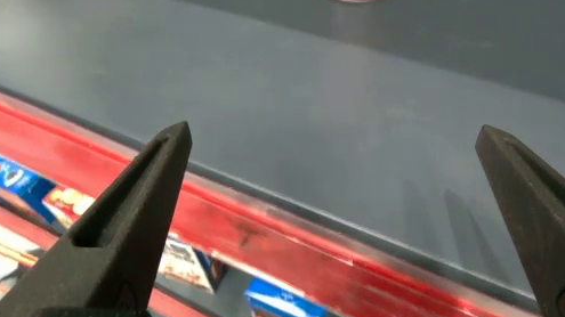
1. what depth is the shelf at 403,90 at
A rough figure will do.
21 cm
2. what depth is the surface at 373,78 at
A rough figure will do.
22 cm
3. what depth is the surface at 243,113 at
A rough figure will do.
20 cm
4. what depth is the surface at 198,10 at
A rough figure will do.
27 cm
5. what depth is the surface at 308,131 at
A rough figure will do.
19 cm
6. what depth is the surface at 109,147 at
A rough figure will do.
20 cm
